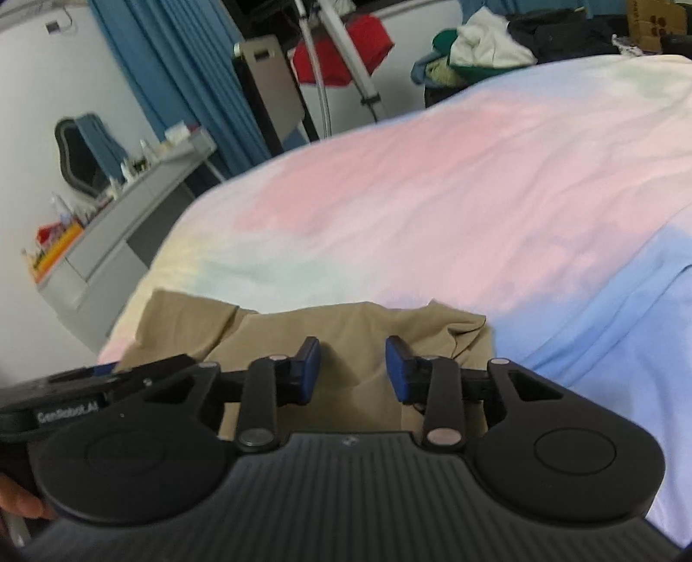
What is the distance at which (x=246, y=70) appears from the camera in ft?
2.562

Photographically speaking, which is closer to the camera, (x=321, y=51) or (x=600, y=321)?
(x=600, y=321)

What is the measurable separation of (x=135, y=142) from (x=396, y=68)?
1.505m

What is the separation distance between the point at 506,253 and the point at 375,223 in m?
0.127

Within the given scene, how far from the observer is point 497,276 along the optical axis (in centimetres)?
19.3

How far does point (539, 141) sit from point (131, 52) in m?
2.120

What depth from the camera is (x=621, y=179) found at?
193 mm

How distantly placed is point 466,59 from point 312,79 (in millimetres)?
597

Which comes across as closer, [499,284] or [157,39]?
[499,284]

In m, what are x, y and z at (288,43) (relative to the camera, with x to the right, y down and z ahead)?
(-0.334, -1.200, 1.360)

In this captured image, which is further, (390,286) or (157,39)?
(157,39)

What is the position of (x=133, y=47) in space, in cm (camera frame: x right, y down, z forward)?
(-128.4, -131.6, 120.5)

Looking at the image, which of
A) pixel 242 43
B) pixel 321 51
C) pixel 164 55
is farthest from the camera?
pixel 164 55

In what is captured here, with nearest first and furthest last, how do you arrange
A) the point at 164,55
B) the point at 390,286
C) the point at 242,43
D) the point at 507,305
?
the point at 507,305 → the point at 390,286 → the point at 242,43 → the point at 164,55

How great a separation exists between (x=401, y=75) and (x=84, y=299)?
5.467 ft

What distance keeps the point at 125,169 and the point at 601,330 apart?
6.134 feet

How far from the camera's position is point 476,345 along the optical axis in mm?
141

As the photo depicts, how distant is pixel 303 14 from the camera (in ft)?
2.640

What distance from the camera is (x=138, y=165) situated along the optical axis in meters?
1.380

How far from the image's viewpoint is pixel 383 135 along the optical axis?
0.413 metres

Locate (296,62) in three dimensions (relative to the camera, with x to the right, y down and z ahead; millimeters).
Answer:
(-220, -827, 1067)

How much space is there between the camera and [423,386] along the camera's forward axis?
0.304ft

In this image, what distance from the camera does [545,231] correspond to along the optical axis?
0.649 feet
